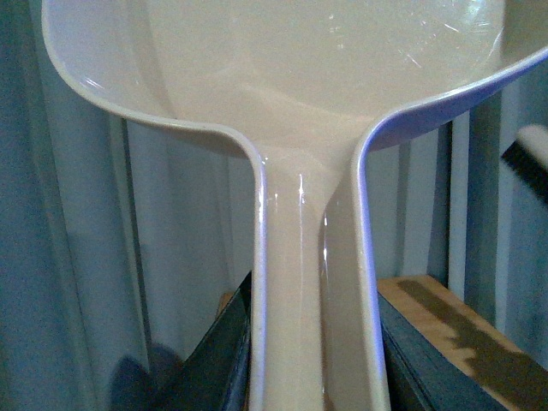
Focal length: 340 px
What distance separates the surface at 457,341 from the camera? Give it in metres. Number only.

0.563

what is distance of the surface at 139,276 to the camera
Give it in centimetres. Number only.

67.1

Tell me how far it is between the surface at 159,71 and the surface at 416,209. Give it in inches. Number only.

27.3

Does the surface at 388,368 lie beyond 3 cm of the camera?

Yes.

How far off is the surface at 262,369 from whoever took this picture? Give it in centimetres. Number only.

7.2

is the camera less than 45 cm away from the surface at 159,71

Yes.

